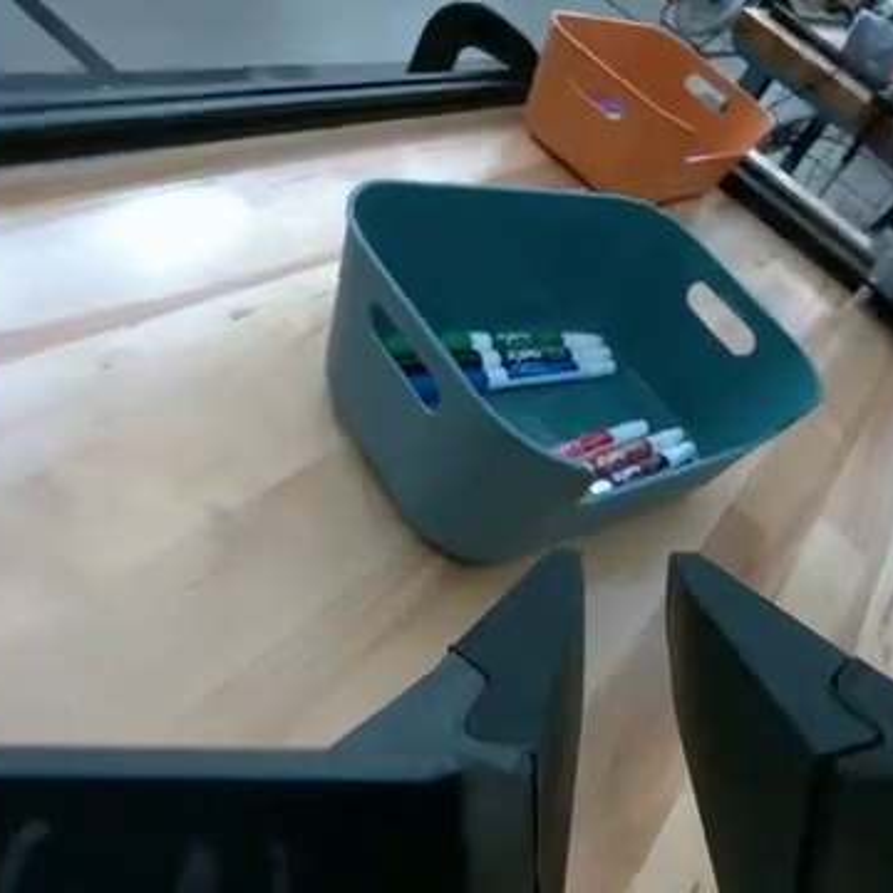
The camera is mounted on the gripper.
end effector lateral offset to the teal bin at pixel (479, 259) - left 5 centimeters
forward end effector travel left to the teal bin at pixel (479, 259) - 28 centimeters
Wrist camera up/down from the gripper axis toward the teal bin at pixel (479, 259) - up
